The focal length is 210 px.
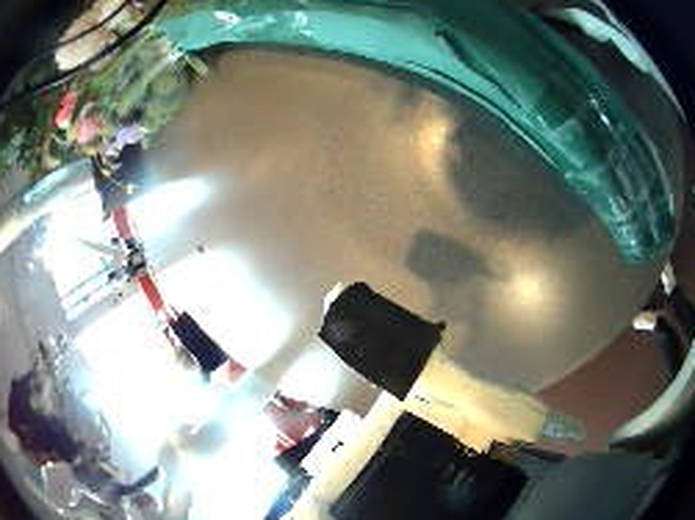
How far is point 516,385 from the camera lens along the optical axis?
96 mm

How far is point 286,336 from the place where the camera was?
0.204 meters

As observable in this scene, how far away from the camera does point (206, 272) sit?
24.5cm

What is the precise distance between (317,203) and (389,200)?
0.137 ft

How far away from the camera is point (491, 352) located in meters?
0.098

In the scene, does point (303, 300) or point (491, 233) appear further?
point (303, 300)

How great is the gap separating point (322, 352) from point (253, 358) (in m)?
0.193

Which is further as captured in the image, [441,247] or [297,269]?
[297,269]

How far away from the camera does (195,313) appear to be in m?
0.396

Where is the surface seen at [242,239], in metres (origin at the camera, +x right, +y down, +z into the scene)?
(-0.090, -0.019, 0.168)

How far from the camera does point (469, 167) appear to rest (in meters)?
0.073

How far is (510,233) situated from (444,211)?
0.099ft

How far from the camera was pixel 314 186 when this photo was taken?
0.112 m

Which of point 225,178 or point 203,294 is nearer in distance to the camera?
point 225,178

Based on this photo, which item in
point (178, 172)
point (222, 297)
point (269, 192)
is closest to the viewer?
point (269, 192)

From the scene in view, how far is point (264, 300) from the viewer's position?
0.634 ft

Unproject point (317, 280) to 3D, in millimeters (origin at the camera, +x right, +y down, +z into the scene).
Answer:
(-21, 14, 143)

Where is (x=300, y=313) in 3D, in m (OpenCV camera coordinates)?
(-0.040, 0.046, 0.172)

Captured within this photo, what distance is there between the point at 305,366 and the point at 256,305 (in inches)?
3.46

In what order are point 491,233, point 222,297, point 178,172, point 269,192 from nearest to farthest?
point 491,233
point 269,192
point 178,172
point 222,297

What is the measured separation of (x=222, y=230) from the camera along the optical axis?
179mm

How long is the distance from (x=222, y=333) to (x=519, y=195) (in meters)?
0.428
